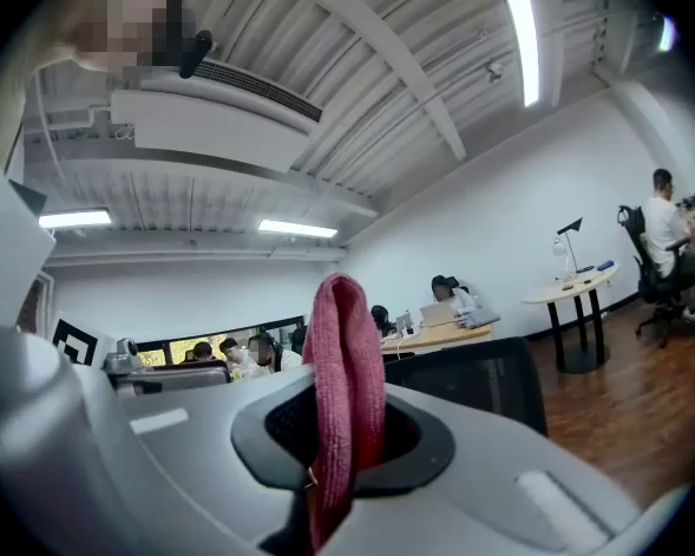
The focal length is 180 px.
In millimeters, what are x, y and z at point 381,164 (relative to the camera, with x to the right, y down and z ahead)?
(476, -1578, 2210)

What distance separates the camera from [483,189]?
185.2cm

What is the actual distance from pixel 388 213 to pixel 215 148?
8.220ft

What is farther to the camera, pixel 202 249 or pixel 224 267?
pixel 224 267

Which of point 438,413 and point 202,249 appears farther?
point 202,249

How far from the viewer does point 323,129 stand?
58.34 inches

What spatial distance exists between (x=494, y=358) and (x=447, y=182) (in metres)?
2.656

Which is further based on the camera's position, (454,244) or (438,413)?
(454,244)

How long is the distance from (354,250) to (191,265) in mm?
2929

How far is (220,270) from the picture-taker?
2655 millimetres

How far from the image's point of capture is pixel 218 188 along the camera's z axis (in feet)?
5.712

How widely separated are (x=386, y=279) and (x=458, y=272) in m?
1.195

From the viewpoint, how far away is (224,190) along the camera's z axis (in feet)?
5.943

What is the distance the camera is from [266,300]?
3092 millimetres

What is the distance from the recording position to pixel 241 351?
1.811m

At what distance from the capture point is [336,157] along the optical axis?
6.203 ft

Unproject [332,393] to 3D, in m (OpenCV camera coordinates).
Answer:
(-0.007, 0.054, 0.074)
